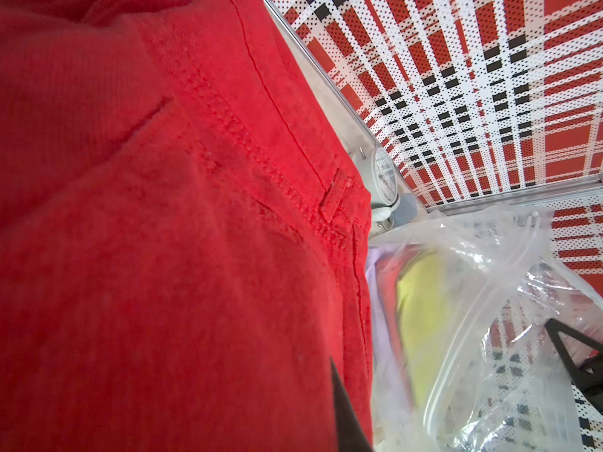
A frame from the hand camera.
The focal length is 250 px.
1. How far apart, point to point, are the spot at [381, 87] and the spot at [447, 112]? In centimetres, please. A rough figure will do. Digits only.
16
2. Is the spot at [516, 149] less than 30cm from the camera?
no
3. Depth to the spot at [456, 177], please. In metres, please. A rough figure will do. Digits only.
0.78
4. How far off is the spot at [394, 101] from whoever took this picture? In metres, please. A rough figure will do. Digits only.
0.57
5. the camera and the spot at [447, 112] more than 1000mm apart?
no
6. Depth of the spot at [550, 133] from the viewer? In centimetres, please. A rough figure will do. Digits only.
59
